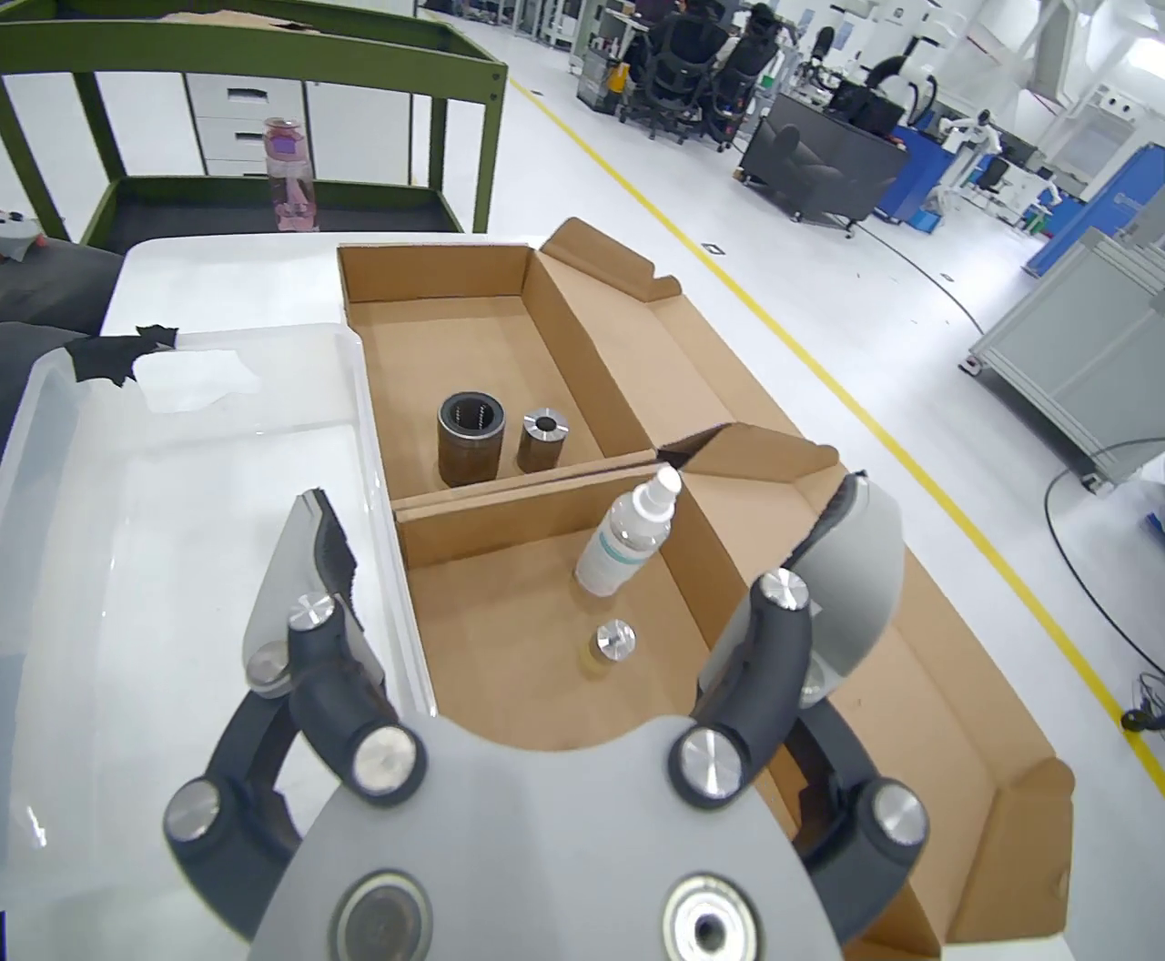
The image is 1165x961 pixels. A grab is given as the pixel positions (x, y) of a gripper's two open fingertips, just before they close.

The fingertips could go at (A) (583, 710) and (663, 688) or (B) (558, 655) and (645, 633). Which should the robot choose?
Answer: B

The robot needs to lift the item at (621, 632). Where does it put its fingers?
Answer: [[568, 664], [641, 637]]

